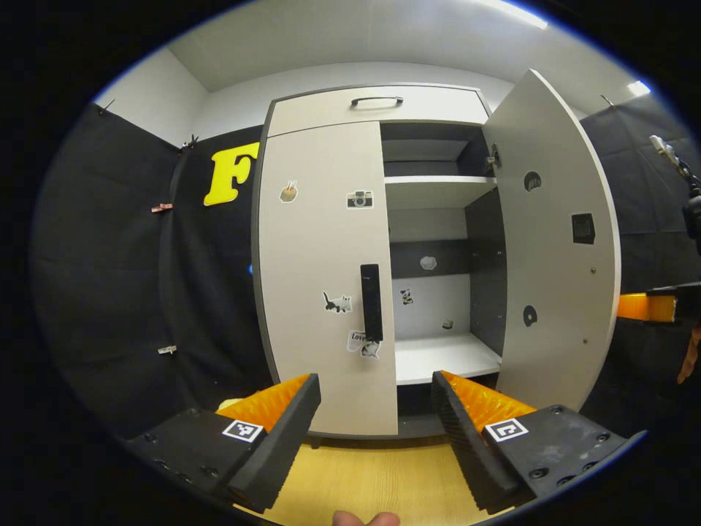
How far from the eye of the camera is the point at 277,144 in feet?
1.46

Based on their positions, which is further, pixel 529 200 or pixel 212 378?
pixel 212 378

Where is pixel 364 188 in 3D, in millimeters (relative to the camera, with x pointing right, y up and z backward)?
(23, 157, -416)

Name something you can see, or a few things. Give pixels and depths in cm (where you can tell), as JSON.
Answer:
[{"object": "white shoe cabinet", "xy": [375, 106], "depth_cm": 41.4}, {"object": "shelves", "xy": [436, 191], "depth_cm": 49.1}, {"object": "floor", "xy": [375, 478]}, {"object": "dark vertical handle", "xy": [371, 302], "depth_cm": 37.8}]

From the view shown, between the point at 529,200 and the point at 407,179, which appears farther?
the point at 407,179

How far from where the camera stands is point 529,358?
27.9 centimetres

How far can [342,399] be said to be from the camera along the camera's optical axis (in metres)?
0.43

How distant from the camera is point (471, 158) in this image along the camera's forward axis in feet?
1.66

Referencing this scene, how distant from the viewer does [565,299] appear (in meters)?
0.20

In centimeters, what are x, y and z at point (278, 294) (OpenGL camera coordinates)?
(-14.2, -7.0, -44.1)

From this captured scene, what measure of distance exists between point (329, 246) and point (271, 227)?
0.423 feet

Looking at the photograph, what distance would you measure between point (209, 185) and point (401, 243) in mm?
889

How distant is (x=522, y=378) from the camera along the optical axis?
0.946 ft

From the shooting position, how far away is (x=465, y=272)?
0.68 meters

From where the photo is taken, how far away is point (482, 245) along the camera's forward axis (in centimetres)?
54.8

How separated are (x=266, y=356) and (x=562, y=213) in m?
0.60

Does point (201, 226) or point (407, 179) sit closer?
point (407, 179)

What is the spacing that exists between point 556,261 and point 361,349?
14.85 inches
